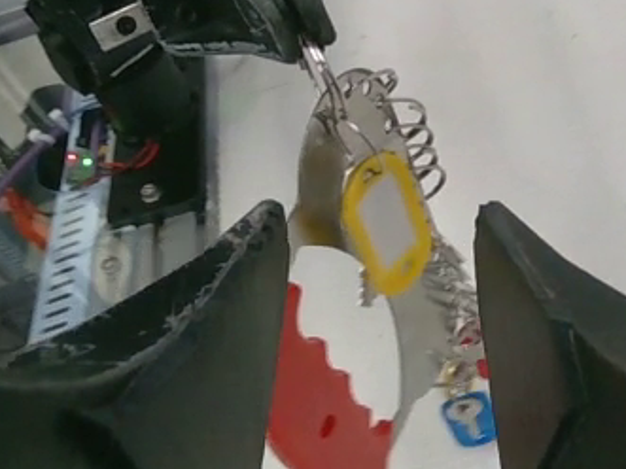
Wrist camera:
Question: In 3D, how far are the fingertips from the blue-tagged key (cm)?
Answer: ~23.1 cm

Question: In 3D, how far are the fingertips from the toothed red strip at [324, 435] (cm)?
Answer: ~8.3 cm

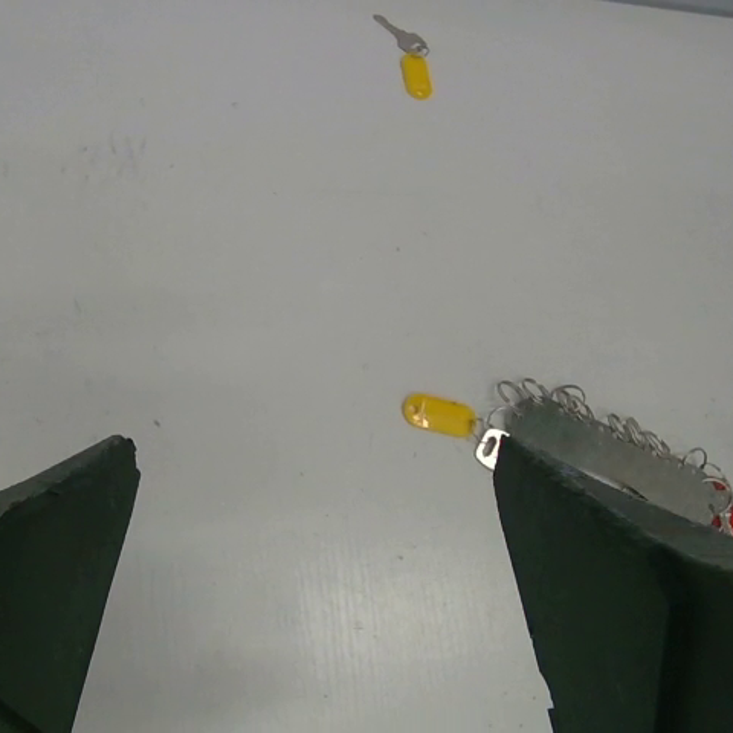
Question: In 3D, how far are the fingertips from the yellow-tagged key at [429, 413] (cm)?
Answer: ~24.8 cm

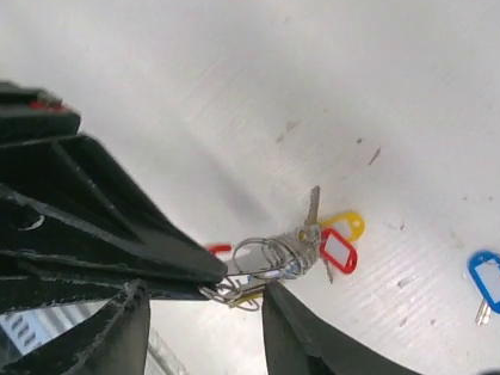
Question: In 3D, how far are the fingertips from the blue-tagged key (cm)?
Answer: ~27.2 cm

